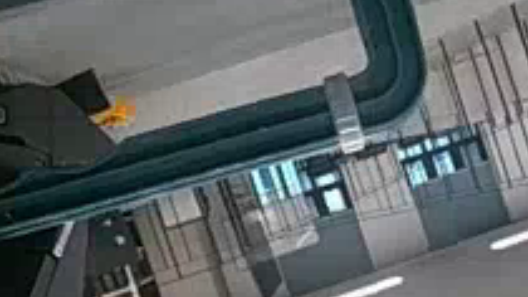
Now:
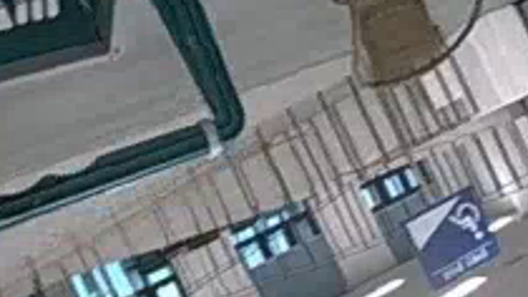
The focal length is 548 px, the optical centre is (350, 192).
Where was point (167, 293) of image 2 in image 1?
[332, 197]
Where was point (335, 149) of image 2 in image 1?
[521, 71]
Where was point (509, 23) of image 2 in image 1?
out of view
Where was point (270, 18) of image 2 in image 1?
out of view
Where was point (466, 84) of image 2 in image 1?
out of view
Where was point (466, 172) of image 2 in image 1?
out of view
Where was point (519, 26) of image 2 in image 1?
out of view
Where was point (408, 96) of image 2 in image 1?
out of view
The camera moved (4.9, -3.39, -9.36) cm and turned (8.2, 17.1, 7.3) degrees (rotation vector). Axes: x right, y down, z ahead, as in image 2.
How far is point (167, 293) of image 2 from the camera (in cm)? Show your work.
Match in image 1: (332, 197)
Lens distortion: small
Without the rotation = (332, 197) rotated by (-8.2, -17.1, -7.3) degrees = (167, 292)
Shift in y = 292 − 293 = -1 px, too small to triangulate
Depth ≈ 810.9 cm
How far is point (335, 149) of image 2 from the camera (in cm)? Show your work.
Match in image 1: (521, 71)
Lens distortion: small
Without the rotation = (521, 71) rotated by (-8.2, -17.1, -7.3) degrees = (340, 146)
Shift in x = 340 − 335 = 5 px, too small to triangulate
Depth ≈ 537.4 cm
